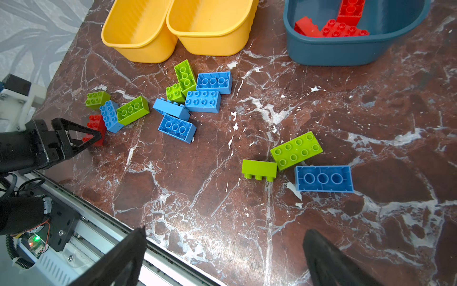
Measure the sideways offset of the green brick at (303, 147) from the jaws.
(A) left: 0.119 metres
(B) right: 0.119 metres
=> B
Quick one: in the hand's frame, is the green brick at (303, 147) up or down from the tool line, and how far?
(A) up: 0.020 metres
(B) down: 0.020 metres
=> B
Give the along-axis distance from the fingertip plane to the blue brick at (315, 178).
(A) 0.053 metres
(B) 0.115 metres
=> B
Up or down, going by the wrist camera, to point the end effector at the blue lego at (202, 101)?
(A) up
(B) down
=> A
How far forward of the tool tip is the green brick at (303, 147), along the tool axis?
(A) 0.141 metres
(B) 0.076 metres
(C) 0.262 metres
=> A
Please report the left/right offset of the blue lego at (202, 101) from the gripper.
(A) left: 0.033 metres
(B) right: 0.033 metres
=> A
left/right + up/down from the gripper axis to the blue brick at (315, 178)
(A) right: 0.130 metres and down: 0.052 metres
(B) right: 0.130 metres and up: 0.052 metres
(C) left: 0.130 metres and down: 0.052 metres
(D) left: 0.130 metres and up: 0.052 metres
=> A
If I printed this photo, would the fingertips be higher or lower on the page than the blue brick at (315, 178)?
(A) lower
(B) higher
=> A
